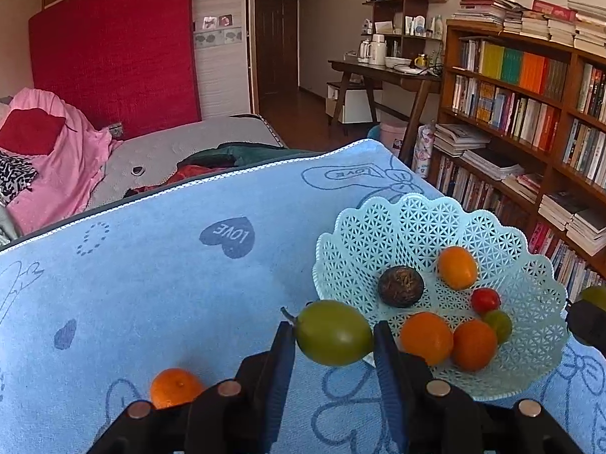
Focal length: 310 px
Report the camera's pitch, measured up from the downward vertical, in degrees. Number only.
53

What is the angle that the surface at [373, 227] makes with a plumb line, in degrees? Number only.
36

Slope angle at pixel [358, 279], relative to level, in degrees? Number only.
40

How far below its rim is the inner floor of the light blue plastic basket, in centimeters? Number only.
5.1

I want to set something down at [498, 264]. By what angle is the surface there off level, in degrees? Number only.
43

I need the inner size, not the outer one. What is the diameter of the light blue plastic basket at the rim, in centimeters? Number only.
20.5

